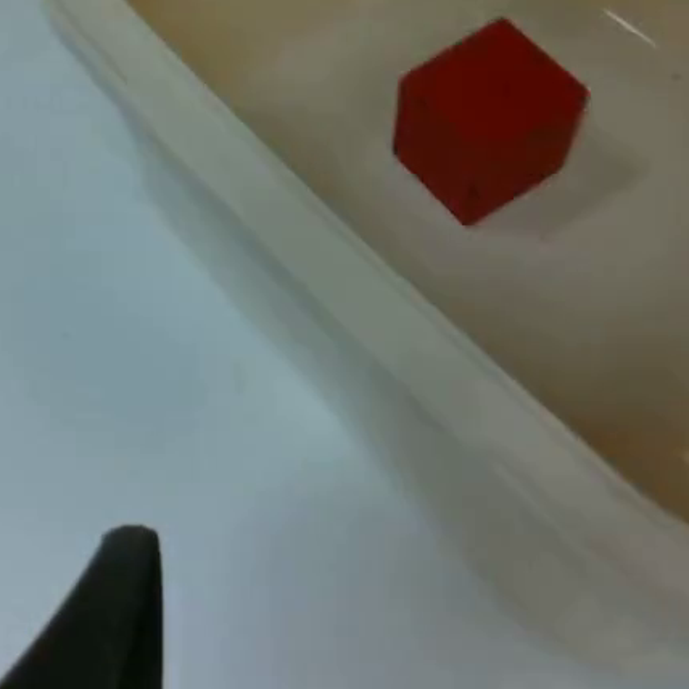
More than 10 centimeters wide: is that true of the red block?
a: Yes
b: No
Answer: b: No
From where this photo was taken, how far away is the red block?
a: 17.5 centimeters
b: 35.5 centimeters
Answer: b: 35.5 centimeters
